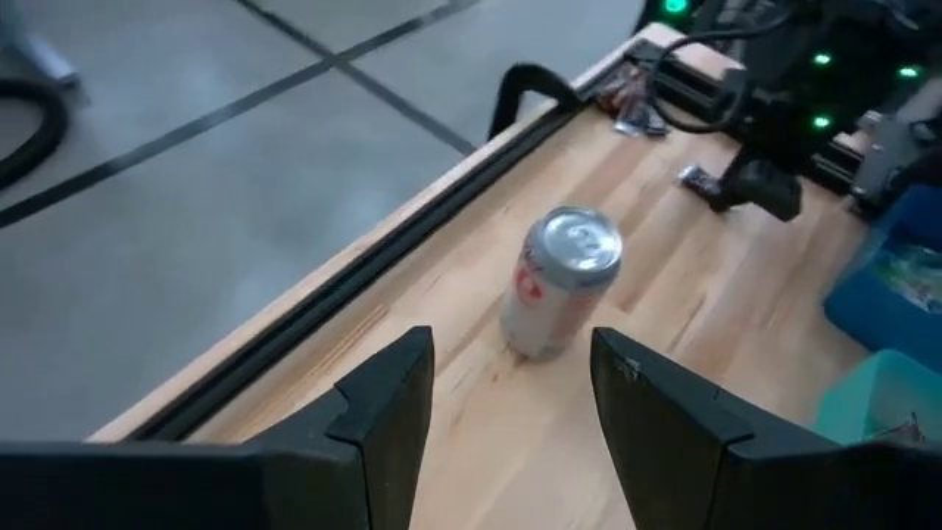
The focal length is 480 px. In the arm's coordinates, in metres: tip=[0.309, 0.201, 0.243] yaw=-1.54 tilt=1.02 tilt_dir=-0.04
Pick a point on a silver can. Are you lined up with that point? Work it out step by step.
Silver can: at (557, 283)
Spot straight below the gripper: below the image
Error right in the image ≈ 0.058 m
Error up in the image ≈ 0.127 m
Image right, in the arm's axes = (cos(yaw), sin(yaw)) = (cos(-1.54), sin(-1.54)) = (0.031, -1.000)
Image up, in the arm's axes = (-sin(yaw), cos(yaw)) = (1.000, 0.031)
Move = error right * image right + error up * image up = 0.058 * (0.031, -1.000) + 0.127 * (1.000, 0.031) = (0.129, -0.054) m
New position = tip + move = (0.309, 0.201) + (0.129, -0.054) = (0.438, 0.147) m
Distance to move = sqrt(0.129^2 + (-0.054)^2) = 0.140 m
Lined up (within 0.02 m)? 0.140 >= 0.02, so no
